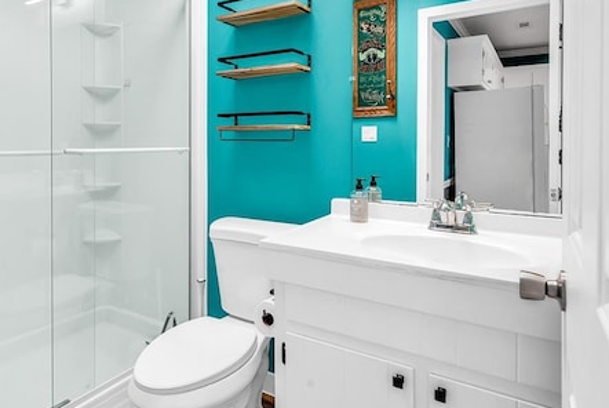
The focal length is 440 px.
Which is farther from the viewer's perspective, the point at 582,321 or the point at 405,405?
the point at 405,405

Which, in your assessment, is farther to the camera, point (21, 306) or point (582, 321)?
point (21, 306)

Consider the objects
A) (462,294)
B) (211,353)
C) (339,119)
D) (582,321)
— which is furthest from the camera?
(339,119)

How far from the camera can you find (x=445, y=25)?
1.60 meters

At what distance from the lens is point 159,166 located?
213 cm

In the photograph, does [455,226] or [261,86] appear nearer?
[455,226]

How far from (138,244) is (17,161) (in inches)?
27.2

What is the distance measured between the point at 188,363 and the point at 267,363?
2.04ft

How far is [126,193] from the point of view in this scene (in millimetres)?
2044

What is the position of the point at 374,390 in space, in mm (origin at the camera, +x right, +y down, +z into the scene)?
(186, 515, 1246)

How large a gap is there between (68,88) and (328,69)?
112 centimetres

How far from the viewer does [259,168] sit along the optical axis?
80.5 inches

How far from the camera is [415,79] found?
1662 millimetres

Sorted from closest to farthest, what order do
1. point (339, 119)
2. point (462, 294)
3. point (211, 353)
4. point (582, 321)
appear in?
point (582, 321), point (462, 294), point (211, 353), point (339, 119)

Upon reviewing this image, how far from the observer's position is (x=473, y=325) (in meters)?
1.11

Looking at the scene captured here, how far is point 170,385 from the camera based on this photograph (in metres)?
1.35

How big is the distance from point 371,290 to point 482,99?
795mm

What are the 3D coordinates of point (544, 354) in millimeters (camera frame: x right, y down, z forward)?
(529, 336, 1051)

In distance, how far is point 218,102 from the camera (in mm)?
2139

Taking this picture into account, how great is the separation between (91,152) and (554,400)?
5.96ft

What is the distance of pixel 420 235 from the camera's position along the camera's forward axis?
1515mm

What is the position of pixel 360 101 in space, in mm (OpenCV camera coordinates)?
(214, -408, 1775)

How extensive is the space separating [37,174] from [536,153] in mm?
1840
